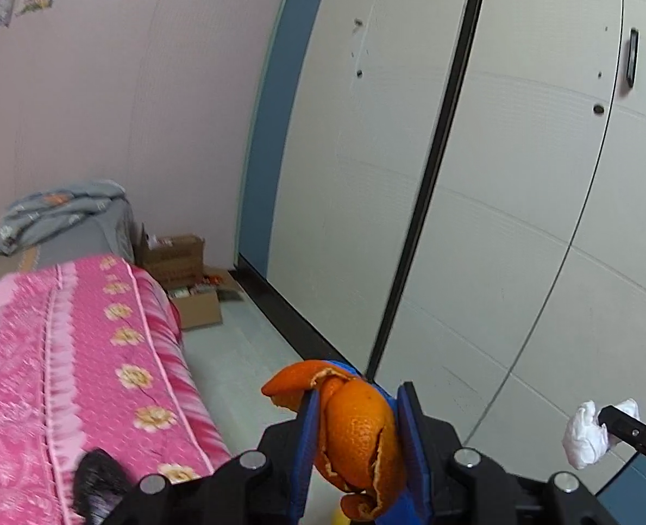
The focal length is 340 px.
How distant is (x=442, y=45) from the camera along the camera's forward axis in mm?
708

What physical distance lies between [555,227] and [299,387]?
64.6 centimetres

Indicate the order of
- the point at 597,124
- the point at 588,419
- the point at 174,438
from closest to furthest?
the point at 588,419, the point at 174,438, the point at 597,124

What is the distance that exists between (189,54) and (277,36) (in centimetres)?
43.1

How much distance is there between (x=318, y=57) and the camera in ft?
3.704

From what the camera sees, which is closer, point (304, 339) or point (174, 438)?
point (174, 438)

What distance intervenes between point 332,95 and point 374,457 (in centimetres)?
118.5

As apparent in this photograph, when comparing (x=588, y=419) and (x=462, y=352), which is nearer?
(x=588, y=419)

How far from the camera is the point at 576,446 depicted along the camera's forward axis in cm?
15.7

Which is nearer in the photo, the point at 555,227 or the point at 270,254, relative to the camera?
the point at 555,227

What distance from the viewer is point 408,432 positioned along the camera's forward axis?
8.4 cm

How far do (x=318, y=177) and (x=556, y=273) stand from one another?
33.34 inches

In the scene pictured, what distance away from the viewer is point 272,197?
1.468 meters

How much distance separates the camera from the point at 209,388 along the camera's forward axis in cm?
112.2

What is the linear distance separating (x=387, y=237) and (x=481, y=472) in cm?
89.4

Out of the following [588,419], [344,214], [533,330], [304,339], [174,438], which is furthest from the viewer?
[304,339]

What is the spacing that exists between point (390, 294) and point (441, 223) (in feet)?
0.869

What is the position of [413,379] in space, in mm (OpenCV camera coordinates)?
(256, 331, 884)

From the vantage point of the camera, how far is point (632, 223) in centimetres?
41.1

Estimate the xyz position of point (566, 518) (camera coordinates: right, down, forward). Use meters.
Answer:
(0.048, 0.049, 0.037)

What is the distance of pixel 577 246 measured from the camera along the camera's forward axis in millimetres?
510

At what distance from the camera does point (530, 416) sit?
586mm

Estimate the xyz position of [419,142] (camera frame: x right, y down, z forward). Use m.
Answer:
(0.242, -0.321, 0.809)
